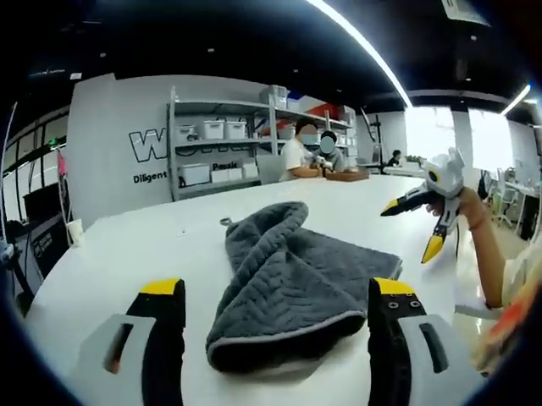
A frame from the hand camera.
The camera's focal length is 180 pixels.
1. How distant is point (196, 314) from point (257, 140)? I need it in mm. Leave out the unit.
2520
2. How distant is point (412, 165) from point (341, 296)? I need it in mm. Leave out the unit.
3869
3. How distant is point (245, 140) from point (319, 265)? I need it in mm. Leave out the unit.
2305
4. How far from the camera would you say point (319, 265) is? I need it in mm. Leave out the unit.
259
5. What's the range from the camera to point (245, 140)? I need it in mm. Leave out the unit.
2317
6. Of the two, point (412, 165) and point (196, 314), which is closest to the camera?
point (196, 314)
